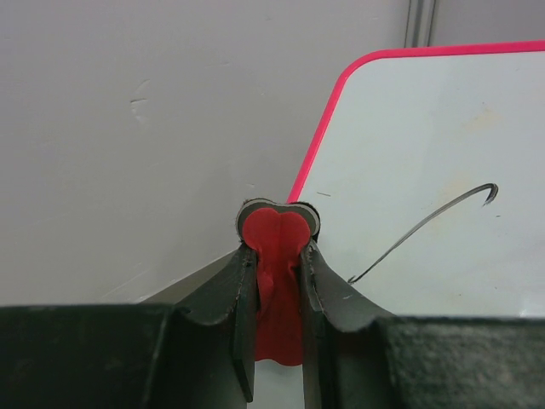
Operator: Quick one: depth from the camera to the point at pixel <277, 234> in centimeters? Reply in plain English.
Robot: Its depth is about 12.8 centimetres.
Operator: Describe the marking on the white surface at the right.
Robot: a thin dark line with a hooked end
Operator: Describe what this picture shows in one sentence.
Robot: A dark gripper holds a glossy red object in front of a white board with a pink edge and a thin dark curved line on it, beside a plain grey wall.
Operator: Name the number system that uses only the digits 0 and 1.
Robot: binary
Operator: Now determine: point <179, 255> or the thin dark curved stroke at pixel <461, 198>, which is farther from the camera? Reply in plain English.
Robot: Point <179, 255> is deeper.
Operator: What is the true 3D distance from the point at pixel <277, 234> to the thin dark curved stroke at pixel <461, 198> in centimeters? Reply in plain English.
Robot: roughly 8.6 centimetres
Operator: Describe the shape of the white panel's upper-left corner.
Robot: rounded
